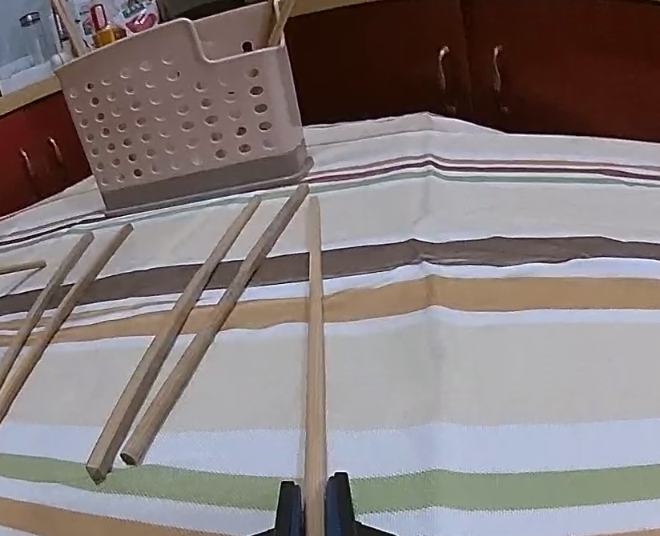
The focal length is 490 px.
Operator: When you look at this photo, can you tell me which of the two, the spot at (x=573, y=341) or the spot at (x=328, y=90), is positioned farther away from the camera that took it?
Robot: The spot at (x=328, y=90) is further away.
Operator: What's the depth of the spot at (x=589, y=491) in this frame in mm?
Robot: About 107 mm from the camera.
Operator: camera to the spot at (x=54, y=470) distance pls
[mm]
Robot: It's 144 mm away.
Operator: Estimate depth: the spot at (x=271, y=302). [mm]
Robot: Estimated at 218 mm.
